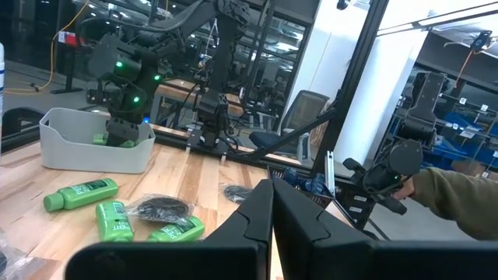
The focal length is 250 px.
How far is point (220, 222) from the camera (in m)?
0.453
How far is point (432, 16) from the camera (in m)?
2.936
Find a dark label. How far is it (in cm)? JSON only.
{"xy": [94, 185], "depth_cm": 40.2}
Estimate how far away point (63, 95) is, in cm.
347.1
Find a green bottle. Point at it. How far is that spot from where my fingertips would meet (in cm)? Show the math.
Where the fingertips would meet: at (274, 186), depth ≈ 11.0 cm
Green bottle: at (73, 197), depth ≈ 36.5 cm
Forward = object depth - fingertip depth = 36.5 - 11.0 = 25.5 cm
Right of the fingertips ≈ -26.9 cm
Down from the fingertips ≈ 6.1 cm
Distance = sqrt(forward^2 + right^2 + down^2) = sqrt(25.5^2 + (-26.9)^2 + 6.1^2) = 37.6 cm
